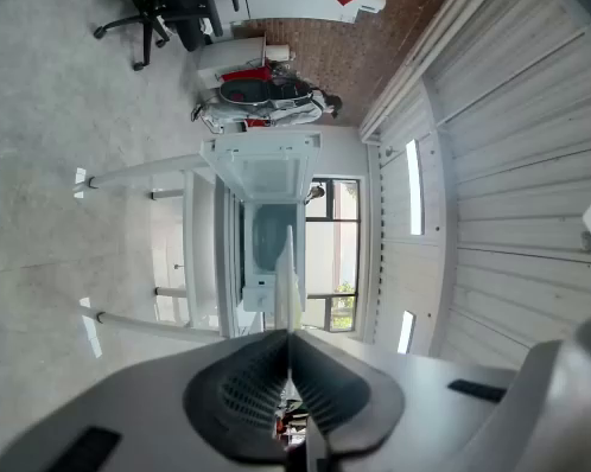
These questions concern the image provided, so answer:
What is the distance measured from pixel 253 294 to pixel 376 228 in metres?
3.13

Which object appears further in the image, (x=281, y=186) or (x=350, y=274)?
(x=350, y=274)

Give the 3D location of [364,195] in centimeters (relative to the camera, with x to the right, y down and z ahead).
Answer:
(133.4, -79.2, 330.6)

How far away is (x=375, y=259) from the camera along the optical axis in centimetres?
321.9

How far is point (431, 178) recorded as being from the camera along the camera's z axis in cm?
189.1

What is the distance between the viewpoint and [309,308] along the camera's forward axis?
339.5 cm

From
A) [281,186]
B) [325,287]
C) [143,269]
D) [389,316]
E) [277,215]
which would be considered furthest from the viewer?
[325,287]

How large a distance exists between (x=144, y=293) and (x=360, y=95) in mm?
3530

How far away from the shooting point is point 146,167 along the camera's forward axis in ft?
1.66

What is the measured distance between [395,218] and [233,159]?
9.953ft

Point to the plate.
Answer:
[286, 280]

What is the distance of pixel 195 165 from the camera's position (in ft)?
1.76

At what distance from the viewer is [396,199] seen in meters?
2.71

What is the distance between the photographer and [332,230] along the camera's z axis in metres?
3.45

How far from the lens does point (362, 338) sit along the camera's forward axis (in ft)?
10.68

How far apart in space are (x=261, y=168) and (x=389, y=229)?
3.10m

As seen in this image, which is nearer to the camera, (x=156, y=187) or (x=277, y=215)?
(x=277, y=215)

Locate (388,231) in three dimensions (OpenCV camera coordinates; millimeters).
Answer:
(1646, -83, 2986)
